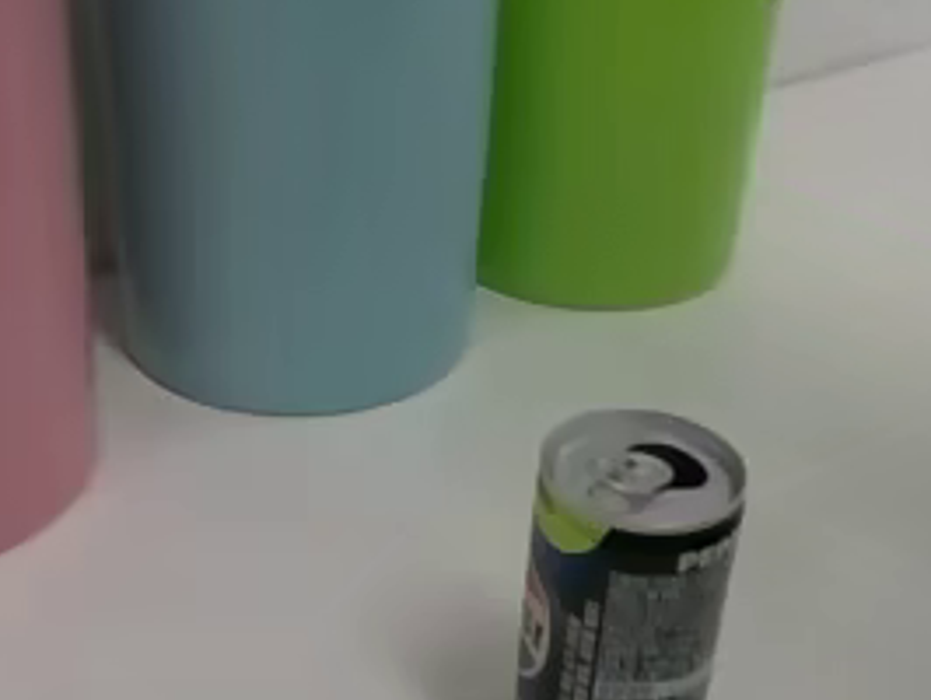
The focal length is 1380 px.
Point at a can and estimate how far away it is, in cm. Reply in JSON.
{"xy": [628, 603], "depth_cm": 33.8}
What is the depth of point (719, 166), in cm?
61.7
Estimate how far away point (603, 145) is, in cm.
58.7
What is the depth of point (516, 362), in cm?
59.1
